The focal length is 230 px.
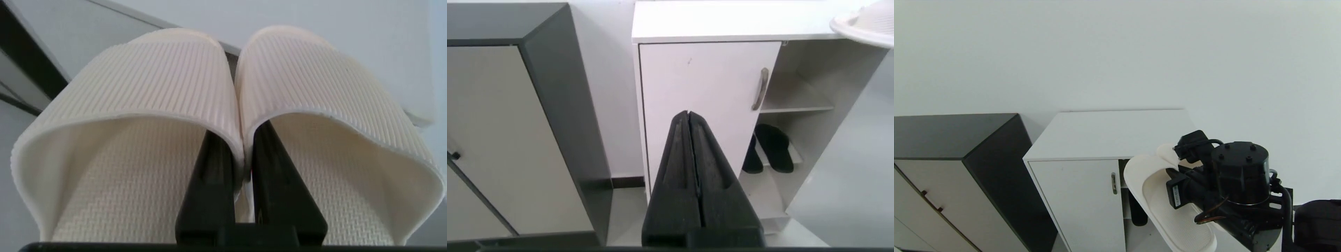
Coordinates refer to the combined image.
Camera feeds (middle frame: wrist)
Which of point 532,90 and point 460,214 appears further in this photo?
point 460,214

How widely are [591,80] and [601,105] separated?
0.093 m

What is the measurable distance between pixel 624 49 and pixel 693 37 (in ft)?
1.143

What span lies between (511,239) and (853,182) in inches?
43.26

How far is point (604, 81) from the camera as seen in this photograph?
723 mm

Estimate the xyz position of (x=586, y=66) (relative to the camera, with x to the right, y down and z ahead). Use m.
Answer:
(-0.251, -0.192, 0.688)

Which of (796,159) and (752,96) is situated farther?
(796,159)

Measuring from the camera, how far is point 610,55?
669 millimetres

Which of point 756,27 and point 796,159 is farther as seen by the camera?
point 796,159

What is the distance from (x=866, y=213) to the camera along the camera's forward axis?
0.597 metres

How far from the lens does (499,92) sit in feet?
1.327

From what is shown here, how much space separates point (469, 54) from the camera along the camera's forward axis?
362mm

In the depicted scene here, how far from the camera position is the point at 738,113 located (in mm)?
486

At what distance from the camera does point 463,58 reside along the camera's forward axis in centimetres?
36.5

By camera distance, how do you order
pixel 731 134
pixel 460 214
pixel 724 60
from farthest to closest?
pixel 460 214
pixel 731 134
pixel 724 60

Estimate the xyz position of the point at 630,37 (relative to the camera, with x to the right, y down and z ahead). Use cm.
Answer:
(-10.9, -25.9, 63.7)

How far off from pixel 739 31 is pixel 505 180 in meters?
0.633

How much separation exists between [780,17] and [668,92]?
29.7 cm

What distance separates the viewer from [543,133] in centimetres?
47.0

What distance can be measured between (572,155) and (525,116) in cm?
15.7

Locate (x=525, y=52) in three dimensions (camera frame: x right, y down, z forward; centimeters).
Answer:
(-23.3, -12.7, 36.7)

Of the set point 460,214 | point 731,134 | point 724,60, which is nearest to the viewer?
point 724,60

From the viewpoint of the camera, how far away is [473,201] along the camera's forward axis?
61.8cm
